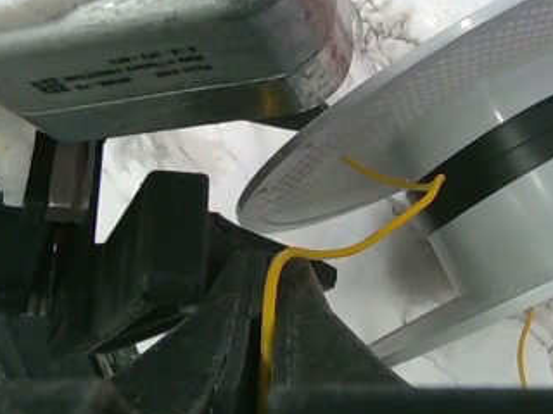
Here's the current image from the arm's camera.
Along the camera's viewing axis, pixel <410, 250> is 36 cm out.
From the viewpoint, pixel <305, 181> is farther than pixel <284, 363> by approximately 14 cm.
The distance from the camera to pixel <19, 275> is 17 cm.
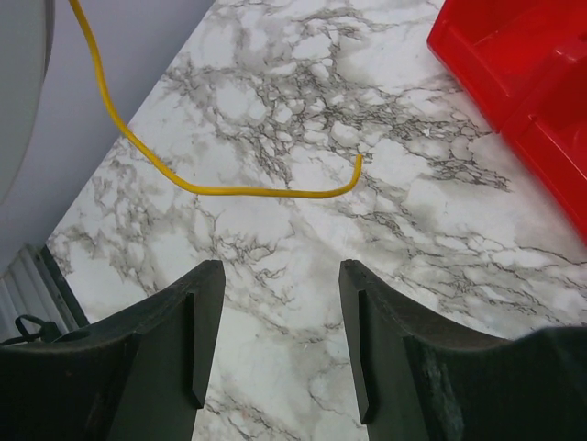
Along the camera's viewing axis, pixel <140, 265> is 46 cm out.
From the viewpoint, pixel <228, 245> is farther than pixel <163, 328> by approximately 32 cm.
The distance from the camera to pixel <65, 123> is 58 cm.
